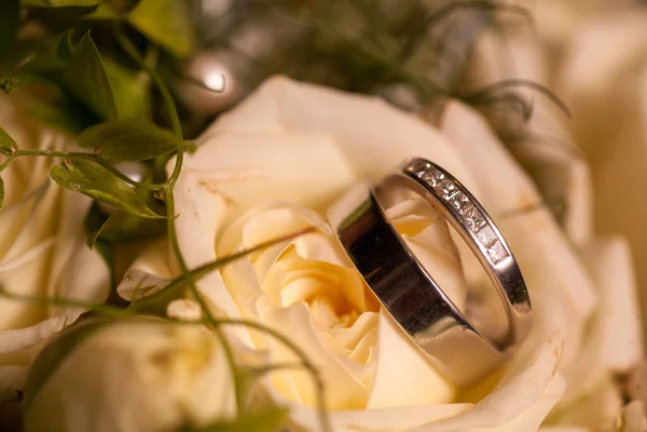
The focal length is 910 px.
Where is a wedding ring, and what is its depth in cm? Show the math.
Pixel: (418, 283)
Endpoints: (369, 186), (498, 363)
Span in pixels = sqrt((498 - 369)^2 + (363 - 186)^2) = 219 px
Actual span ≈ 2.0 cm
Distance = focal length * actual span / span in pixels = 910 * 2.0 / 219 = 8.3 cm
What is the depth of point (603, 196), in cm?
12.7
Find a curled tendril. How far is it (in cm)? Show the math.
Pixel: (513, 83)
Endpoints: (457, 95), (565, 104)
Span in pixels = sqrt((565 - 457)^2 + (104 - 95)^2) = 108 px
Actual span ≈ 1.4 cm
Distance = focal length * actual span / span in pixels = 910 * 1.4 / 108 = 11.8 cm
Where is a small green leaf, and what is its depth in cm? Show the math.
Pixel: (100, 185)
Endpoints: (55, 165), (162, 216)
Span in pixels = sqrt((162 - 55)^2 + (216 - 165)^2) = 119 px
Actual span ≈ 1.0 cm
Distance = focal length * actual span / span in pixels = 910 * 1.0 / 119 = 7.6 cm
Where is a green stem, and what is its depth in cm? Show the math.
Pixel: (169, 197)
Endpoints: (118, 25), (241, 410)
Span in pixels = sqrt((241 - 118)^2 + (410 - 25)^2) = 404 px
Actual span ≈ 3.6 cm
Distance = focal length * actual span / span in pixels = 910 * 3.6 / 404 = 8.1 cm
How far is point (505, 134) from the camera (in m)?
0.118
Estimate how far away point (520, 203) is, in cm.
10.1
